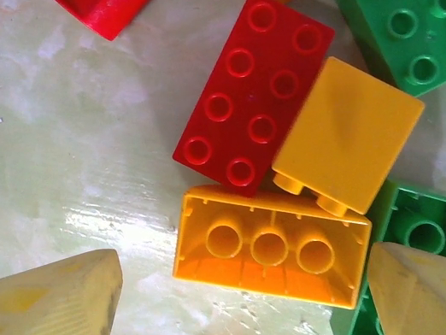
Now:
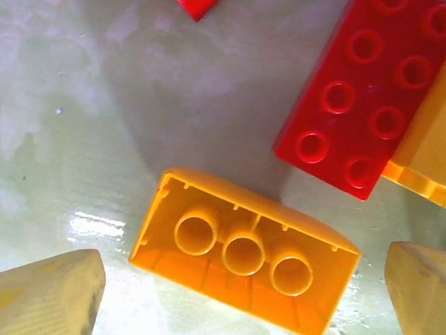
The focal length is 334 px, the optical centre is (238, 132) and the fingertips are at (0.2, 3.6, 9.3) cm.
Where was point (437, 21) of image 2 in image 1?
[301, 39]
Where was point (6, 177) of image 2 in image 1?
out of view
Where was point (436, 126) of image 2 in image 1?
[293, 133]
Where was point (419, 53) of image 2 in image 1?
[287, 67]
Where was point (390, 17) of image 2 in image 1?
[261, 36]
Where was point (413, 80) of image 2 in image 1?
[283, 91]
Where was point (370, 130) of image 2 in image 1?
[248, 135]
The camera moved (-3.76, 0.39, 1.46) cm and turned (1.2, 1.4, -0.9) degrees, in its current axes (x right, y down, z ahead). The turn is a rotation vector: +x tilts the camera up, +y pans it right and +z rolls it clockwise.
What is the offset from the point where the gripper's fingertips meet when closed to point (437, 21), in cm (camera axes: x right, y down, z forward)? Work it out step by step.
In image 1: (301, 39)
Lens distortion: small
Corrected for the turn = (301, 39) rotated by (-1.2, -1.4, 0.9) degrees = (294, 48)
Disparity in x = 294 − 437 = -143 px
Pixels from centre = 294 − 238 = 56 px
Depth = (focal length × move right − pixels from centre × move ahead) / disparity = (334 × (-3.76) − 56 × 1.46) / (-143) = (-1255.84 − 81.76) / (-143) = -1337.6 / (-143) = 9.4 cm
Right of the camera = (x − centre x) × depth / focal length = (437 − 238) × 9.4 / 334 = 5.6 cm
Down from the camera = (y − centre y) × depth / focal length = (21 − 132) × 9.4 / 334 = -3.1 cm
Offset = (right, down, depth) − fingertips = (5.6, -3.1, 9.4) − (0.2, 3.6, 9.3) = (5.4, -6.7, 0.1) cm
Would closing now pinch that exact spot? no
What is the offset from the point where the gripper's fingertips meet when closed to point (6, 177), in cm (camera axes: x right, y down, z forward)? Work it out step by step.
In image 1: out of view, so can't triangulate
Depth ≈ 12.5 cm
Right of the camera = (x − centre x) × depth / focal length = (6 − 238) × 12.5 / 334 = -8.7 cm
Down from the camera = (y − centre y) × depth / focal length = (177 − 132) × 12.5 / 334 = 1.7 cm
Offset = (right, down, depth) − fingertips = (-8.7, 1.7, 12.5) − (0.2, 3.6, 9.3) = (-8.9, -1.9, 3.2) cm
Would closing now pinch that exact spot? no
